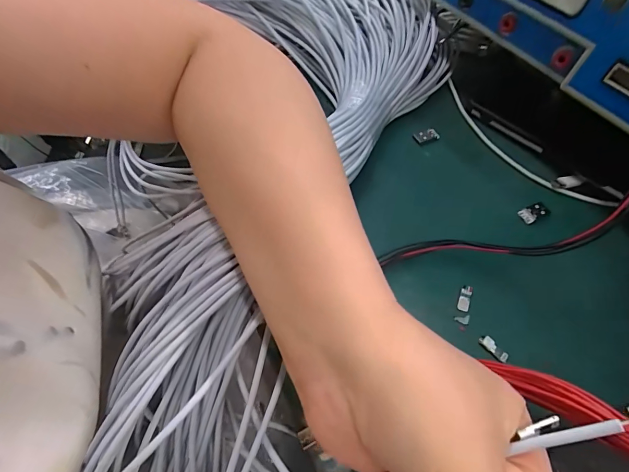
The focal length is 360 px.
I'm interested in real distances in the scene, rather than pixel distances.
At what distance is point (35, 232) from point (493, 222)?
30.8cm

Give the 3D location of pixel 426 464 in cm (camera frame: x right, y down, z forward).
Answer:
(3.4, 6.9, 10.8)

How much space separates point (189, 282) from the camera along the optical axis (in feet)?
0.690

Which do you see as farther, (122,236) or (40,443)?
(122,236)

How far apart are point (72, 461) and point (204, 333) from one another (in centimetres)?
9.8

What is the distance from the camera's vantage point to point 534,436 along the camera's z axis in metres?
0.127

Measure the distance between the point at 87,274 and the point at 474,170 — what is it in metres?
0.300

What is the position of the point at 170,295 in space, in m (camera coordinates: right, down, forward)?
(-0.086, 0.035, 0.214)

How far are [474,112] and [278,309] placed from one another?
0.888 ft

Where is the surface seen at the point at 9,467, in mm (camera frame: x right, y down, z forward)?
(-157, 119, 190)

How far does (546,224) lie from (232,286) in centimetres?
22.4

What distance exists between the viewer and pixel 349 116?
0.877 feet

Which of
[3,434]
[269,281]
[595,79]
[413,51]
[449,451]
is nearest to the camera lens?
[449,451]

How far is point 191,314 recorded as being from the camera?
20.0 cm

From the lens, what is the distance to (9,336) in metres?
0.184

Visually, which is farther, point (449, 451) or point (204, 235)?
point (204, 235)

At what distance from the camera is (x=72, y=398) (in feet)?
0.674

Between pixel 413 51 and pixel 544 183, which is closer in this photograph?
pixel 544 183

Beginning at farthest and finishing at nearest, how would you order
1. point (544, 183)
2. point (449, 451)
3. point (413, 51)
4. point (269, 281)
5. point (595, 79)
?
1. point (413, 51)
2. point (544, 183)
3. point (595, 79)
4. point (269, 281)
5. point (449, 451)

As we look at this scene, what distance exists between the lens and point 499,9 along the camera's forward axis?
0.843 ft

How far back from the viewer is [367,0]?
34.2 centimetres

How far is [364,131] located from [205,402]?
0.209m

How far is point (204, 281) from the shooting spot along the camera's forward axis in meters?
0.207
